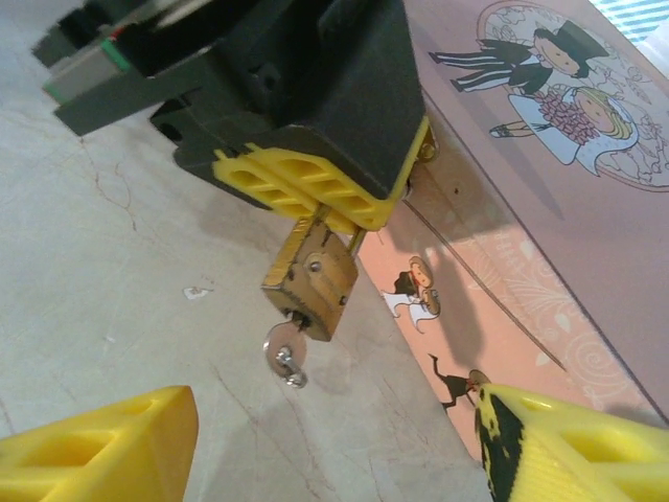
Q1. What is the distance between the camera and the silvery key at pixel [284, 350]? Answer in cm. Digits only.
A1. 11.7

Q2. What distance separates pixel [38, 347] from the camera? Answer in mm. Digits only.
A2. 140

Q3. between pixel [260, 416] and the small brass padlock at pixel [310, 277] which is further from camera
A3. pixel [260, 416]

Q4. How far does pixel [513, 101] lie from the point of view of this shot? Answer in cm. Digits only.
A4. 15.9

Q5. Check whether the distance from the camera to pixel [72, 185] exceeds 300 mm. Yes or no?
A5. No.

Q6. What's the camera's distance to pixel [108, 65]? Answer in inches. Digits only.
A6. 3.3

